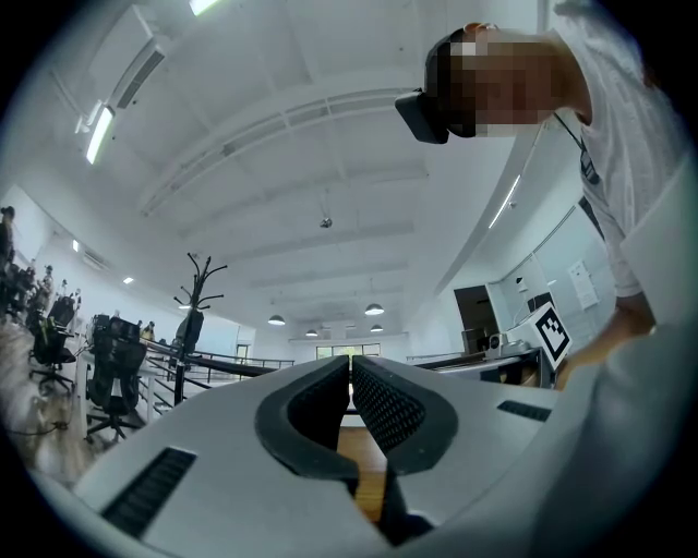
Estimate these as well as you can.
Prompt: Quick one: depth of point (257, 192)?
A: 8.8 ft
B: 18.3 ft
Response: A: 8.8 ft

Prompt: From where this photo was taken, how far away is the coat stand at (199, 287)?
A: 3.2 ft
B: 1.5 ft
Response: A: 3.2 ft

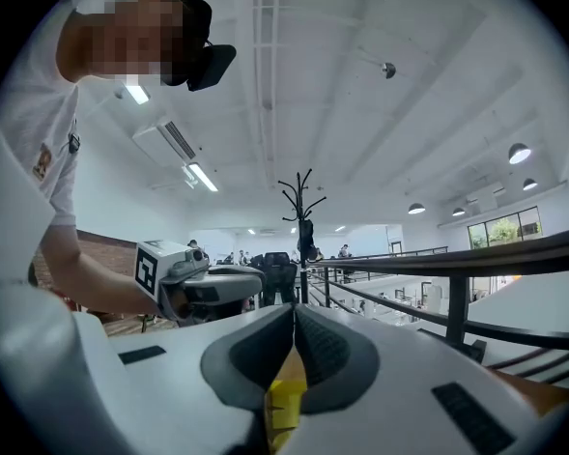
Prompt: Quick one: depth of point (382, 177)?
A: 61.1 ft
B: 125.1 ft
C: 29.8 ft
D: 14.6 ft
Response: D: 14.6 ft

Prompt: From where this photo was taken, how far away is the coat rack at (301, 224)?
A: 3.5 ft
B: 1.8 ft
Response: A: 3.5 ft

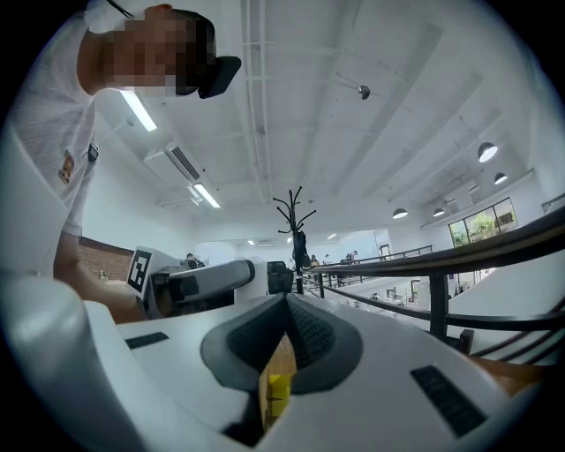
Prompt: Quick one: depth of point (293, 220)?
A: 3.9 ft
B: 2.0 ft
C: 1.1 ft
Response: A: 3.9 ft

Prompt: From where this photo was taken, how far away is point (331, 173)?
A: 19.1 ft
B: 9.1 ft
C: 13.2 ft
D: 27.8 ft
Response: C: 13.2 ft

